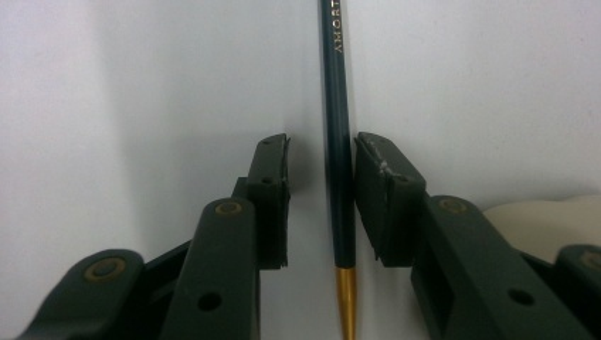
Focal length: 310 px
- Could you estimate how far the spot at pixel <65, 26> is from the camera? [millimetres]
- It's 99 millimeters away.
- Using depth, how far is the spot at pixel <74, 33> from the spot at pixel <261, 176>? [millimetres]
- Best guess: 84 millimeters.
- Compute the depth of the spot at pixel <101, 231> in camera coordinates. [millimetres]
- 113 millimeters, roughly.
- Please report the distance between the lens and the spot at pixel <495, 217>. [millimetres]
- About 98 millimeters.
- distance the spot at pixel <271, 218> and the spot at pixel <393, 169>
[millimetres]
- Around 30 millimeters, point to point.
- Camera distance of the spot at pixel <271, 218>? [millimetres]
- Its depth is about 70 millimeters.
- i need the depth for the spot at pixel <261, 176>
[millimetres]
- 70 millimeters, roughly.
